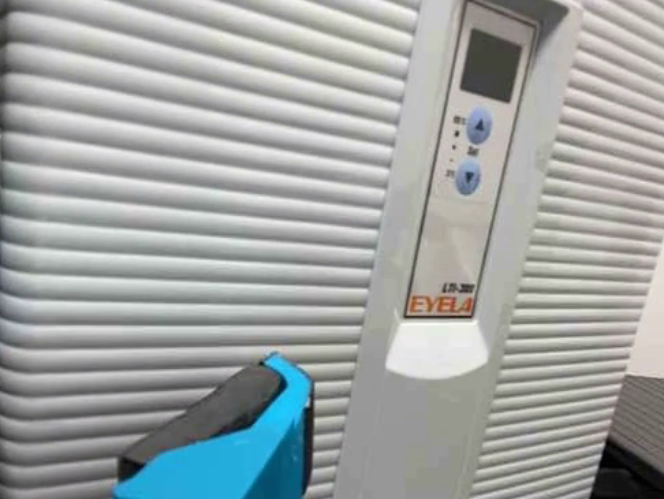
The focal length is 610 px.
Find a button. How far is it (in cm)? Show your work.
Pixel: (480, 123)
Edges: (479, 107), (479, 142)
Apparent span = 142 − 107 = 35 px
Physical span ≈ 1.2 cm
Depth = focal length × physical span / apparent span = 610 × 1.2 / 35 = 20.9 cm
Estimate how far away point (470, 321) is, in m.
0.247
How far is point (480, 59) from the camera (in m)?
0.214
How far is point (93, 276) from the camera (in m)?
0.163
